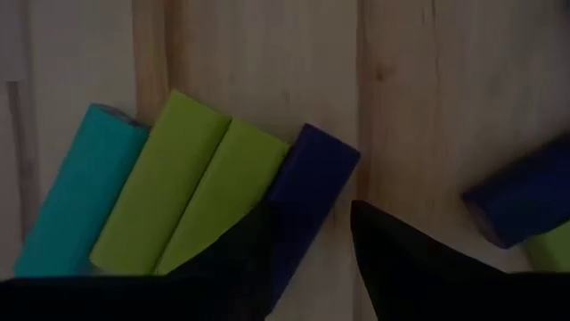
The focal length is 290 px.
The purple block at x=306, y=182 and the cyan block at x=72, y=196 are 8.9 centimeters apart.
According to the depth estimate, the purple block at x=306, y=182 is 10.7 centimeters from the camera.
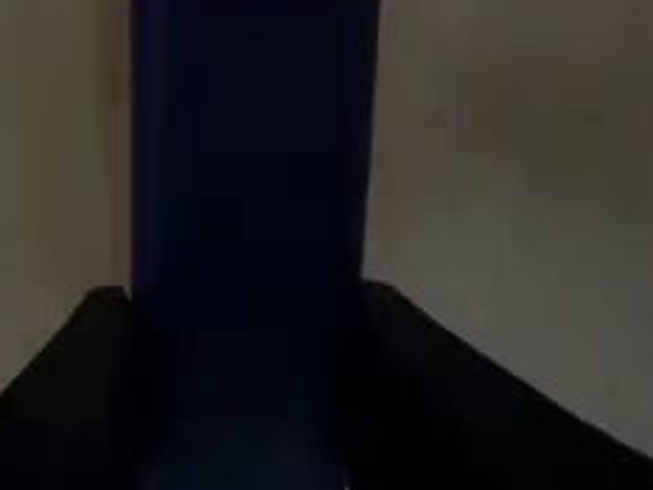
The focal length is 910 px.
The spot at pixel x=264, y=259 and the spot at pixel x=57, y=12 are 7.6 centimeters apart.
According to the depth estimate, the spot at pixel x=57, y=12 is 14.7 centimeters from the camera.
